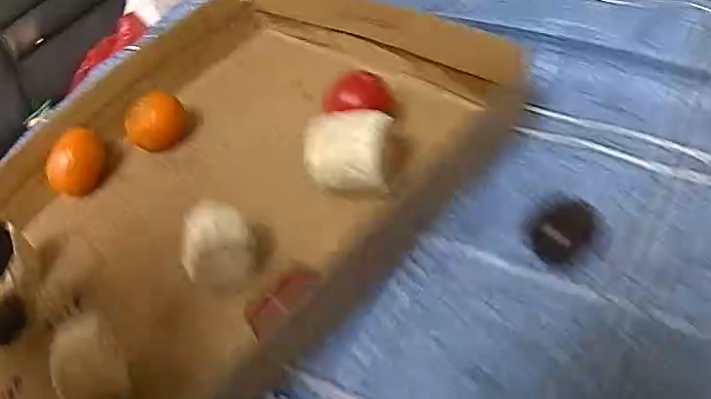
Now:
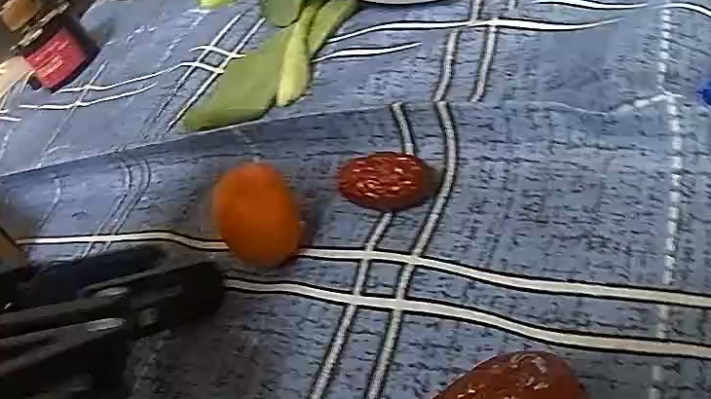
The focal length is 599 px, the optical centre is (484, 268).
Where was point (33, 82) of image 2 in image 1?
out of view
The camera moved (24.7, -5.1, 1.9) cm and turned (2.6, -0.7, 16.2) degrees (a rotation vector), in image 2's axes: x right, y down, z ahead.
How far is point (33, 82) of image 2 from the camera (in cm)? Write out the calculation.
In image 1: out of view, so can't triangulate
Depth by eye ≈ 38.3 cm
